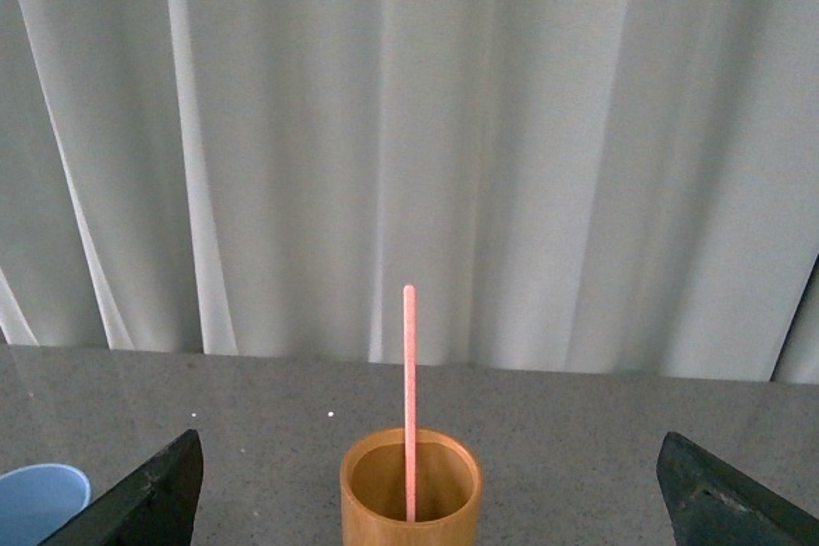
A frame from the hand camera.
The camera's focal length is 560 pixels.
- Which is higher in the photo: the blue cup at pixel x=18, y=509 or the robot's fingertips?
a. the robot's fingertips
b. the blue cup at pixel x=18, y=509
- a.
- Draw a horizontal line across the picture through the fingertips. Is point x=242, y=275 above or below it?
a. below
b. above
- b.
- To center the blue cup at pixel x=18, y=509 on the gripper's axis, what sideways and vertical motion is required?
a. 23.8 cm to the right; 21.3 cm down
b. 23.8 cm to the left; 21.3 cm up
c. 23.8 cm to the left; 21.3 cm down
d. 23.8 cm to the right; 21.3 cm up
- c.
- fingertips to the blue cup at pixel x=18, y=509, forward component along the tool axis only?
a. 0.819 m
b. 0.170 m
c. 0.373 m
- b.
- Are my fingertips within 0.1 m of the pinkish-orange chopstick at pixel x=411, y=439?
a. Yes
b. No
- b.
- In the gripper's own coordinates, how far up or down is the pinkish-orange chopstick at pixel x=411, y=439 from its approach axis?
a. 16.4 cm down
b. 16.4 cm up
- a.
